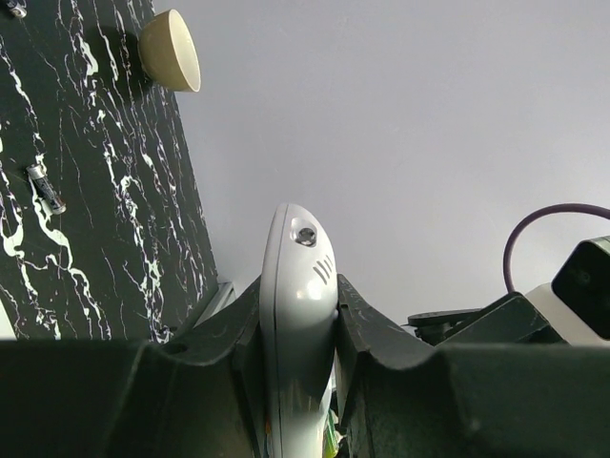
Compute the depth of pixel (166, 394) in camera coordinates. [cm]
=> about 4.3cm
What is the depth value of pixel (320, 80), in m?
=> about 0.715m
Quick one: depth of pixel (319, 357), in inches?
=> about 4.0in
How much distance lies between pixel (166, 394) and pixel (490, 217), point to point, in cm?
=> about 82.6cm
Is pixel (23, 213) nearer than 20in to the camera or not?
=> yes
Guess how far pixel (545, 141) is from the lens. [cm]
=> about 72.8cm
